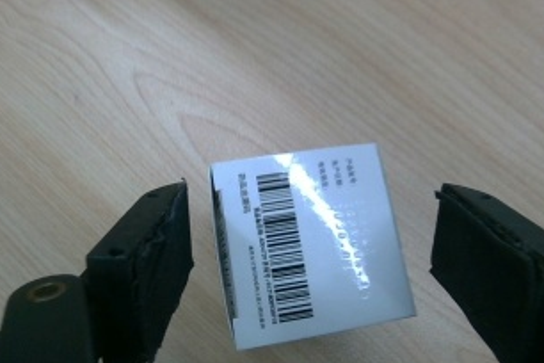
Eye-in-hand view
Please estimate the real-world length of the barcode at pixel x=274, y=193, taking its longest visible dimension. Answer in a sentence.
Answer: That's around 4.0 cm.
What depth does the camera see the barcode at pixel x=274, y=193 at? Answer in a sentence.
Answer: The depth is 10.8 cm.
